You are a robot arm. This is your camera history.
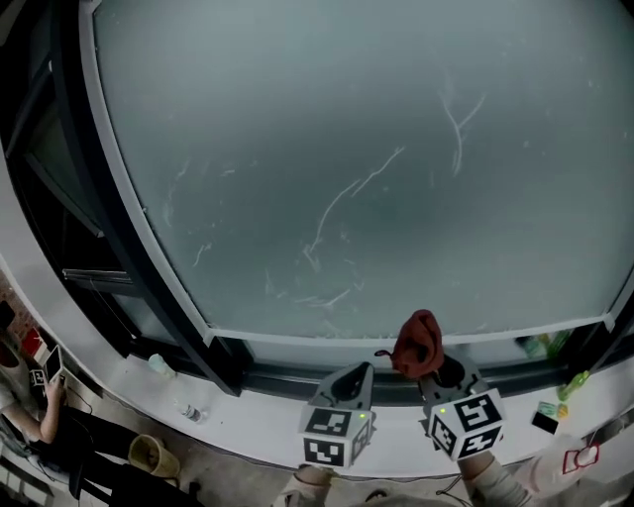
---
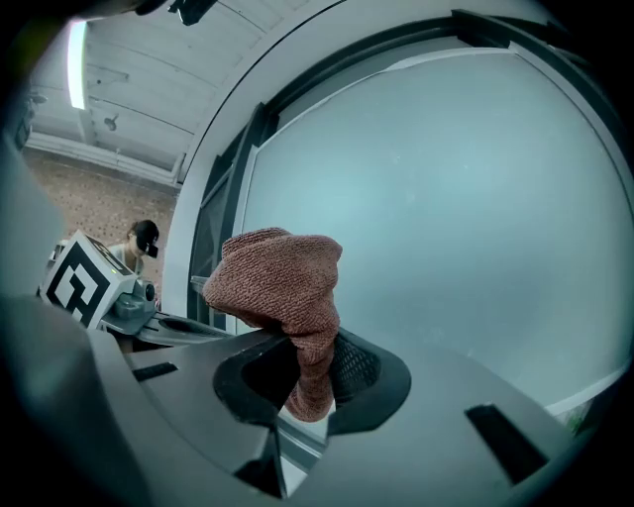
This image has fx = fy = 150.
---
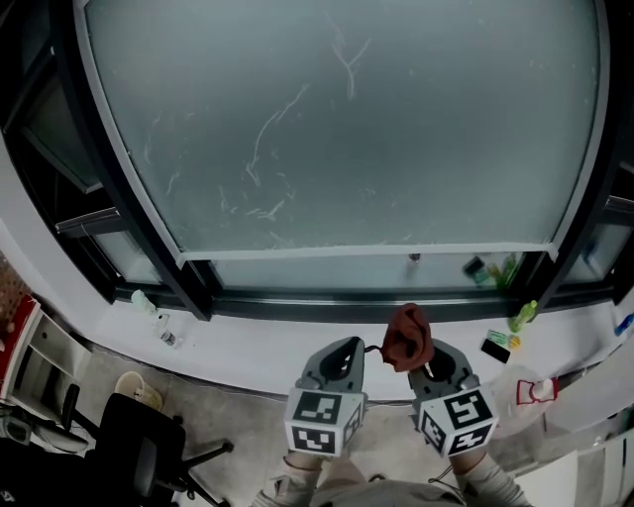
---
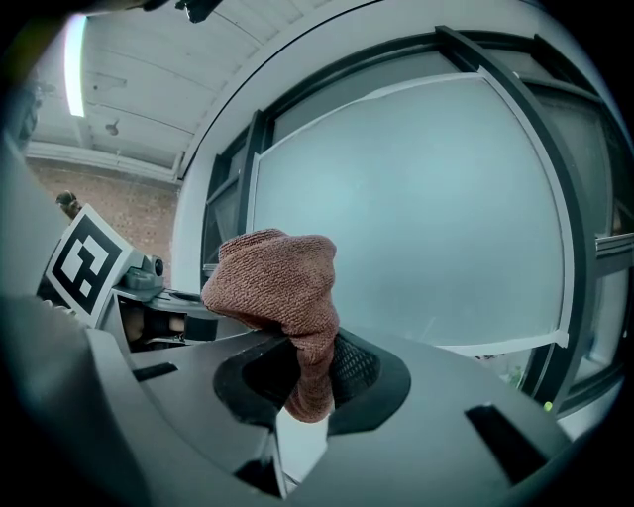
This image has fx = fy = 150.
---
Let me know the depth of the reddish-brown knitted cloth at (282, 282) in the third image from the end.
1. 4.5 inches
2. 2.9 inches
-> 2
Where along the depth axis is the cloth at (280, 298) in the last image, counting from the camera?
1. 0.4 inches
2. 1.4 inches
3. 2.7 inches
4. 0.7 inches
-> 3
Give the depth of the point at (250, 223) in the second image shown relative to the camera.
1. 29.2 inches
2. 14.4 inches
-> 1
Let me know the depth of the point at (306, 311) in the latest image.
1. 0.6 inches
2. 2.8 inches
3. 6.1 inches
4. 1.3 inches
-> 2
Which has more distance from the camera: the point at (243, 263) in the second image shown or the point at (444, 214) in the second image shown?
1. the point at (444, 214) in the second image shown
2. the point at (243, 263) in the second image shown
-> 1
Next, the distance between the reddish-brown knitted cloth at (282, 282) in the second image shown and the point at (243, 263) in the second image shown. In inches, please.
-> 0.9 inches
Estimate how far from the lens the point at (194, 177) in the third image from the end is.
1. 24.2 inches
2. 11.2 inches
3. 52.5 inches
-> 3
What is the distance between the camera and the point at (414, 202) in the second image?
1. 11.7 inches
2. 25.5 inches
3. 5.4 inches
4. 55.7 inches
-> 1
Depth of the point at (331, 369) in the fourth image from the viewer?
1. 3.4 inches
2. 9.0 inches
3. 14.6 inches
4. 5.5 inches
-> 1
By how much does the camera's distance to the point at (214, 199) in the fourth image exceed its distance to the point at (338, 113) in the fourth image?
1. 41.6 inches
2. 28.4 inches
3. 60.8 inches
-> 2
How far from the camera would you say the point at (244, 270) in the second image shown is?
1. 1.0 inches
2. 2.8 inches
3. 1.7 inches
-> 2
